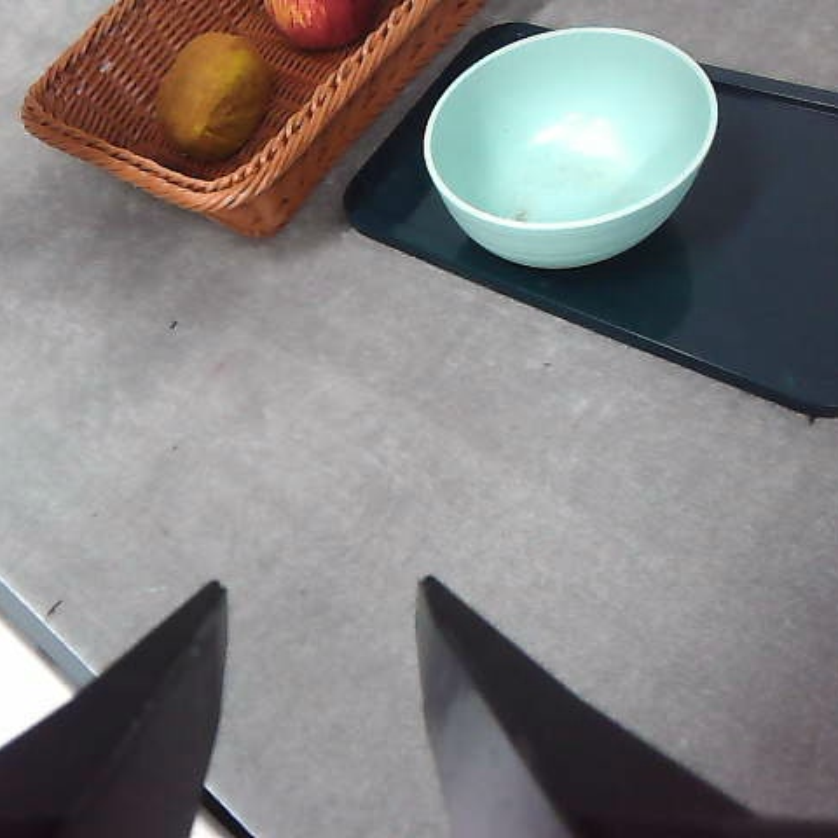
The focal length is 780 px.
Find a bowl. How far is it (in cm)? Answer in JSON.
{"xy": [570, 140], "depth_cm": 39.5}
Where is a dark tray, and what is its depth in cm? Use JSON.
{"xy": [741, 292], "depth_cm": 33.9}
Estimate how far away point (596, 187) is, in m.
0.386
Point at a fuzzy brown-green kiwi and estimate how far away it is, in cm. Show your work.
Location: (217, 88)
Edges: (182, 149), (247, 42)
Apparent span = √((247 − 182)² + (149 − 42)²) = 125 px
Real span ≈ 6.9 cm
Depth = focal length × real span ÷ apparent span = 780 × 6.9 ÷ 125 = 43.1 cm
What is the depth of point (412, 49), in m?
0.445
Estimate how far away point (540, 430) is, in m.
0.338
